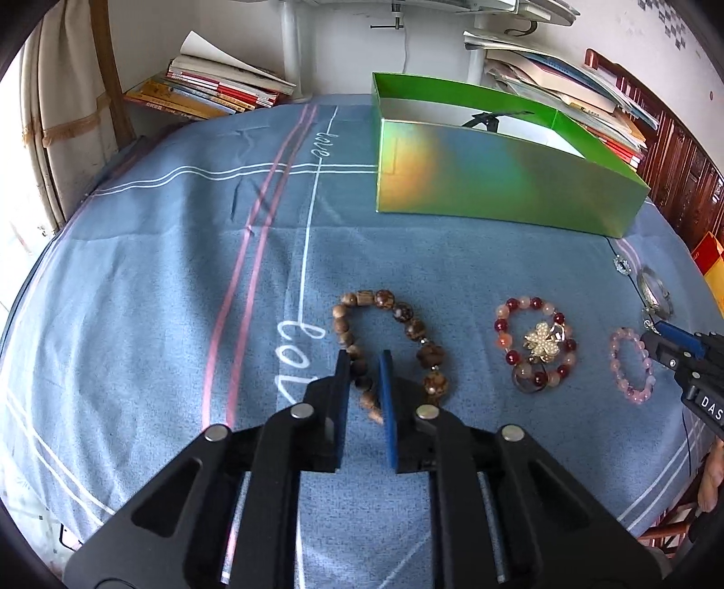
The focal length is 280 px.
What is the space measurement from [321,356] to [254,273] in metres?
0.07

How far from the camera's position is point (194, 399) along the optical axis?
114 millimetres

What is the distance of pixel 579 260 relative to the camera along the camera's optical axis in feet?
0.59

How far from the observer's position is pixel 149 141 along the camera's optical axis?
0.35 meters

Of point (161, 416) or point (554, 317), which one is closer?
point (161, 416)

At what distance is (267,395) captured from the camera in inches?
4.70

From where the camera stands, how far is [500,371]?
0.418 ft

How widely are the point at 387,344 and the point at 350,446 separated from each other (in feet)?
0.18

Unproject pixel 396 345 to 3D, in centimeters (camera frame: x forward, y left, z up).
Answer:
(13.8, -1.7, -2.9)

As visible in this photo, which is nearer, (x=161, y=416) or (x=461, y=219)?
(x=161, y=416)

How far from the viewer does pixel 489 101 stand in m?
0.28

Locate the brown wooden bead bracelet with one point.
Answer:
[389, 345]

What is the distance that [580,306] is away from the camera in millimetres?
152

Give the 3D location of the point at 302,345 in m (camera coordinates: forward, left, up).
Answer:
(0.136, 0.030, -0.029)

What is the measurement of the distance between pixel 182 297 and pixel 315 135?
0.806 feet

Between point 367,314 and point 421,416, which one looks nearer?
point 421,416

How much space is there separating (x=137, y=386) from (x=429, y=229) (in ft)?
0.71

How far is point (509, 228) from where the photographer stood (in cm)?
19.7
